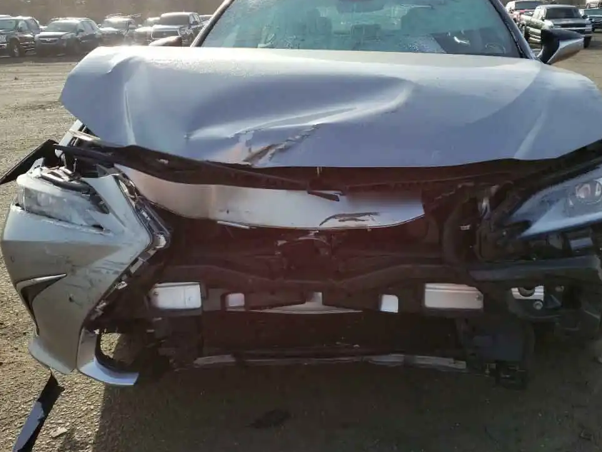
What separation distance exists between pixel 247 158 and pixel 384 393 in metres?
1.15

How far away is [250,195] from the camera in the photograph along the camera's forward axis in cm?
171

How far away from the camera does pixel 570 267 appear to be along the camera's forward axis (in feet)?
5.23

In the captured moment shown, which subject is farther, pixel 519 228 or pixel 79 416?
pixel 79 416

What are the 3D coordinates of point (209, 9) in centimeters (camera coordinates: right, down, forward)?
(-845, -2006, 5325)

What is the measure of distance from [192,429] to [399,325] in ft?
2.82

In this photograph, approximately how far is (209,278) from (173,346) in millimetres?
301

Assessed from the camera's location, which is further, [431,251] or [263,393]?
[263,393]

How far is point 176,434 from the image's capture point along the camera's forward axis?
6.88ft

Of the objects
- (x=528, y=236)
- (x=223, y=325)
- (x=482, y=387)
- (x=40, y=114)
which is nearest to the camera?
(x=528, y=236)

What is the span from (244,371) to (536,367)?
1.23 m

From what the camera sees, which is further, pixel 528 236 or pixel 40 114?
pixel 40 114

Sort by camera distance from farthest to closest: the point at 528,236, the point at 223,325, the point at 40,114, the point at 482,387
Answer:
the point at 40,114 > the point at 482,387 > the point at 223,325 > the point at 528,236

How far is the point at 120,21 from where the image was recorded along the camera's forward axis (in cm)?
2840

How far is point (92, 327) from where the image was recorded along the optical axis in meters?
1.78

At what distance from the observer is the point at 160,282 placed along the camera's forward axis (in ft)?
5.66

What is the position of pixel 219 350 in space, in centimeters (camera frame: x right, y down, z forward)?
(-26, 40, 186)

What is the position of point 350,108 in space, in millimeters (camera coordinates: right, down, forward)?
(152, -360, 1745)

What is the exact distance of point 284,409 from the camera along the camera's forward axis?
2193 millimetres

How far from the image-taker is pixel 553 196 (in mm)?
1625

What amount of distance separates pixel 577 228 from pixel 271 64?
1173mm

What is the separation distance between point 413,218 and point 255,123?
55cm

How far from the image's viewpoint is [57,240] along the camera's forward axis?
5.65ft
